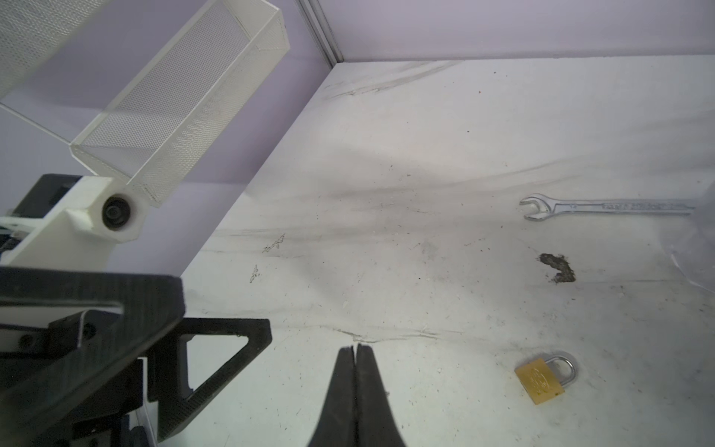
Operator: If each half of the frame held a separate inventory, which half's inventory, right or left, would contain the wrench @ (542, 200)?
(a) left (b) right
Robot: b
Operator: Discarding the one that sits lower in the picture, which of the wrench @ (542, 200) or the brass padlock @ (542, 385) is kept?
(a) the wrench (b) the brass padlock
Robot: a
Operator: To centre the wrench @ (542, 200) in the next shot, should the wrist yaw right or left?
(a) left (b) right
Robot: b
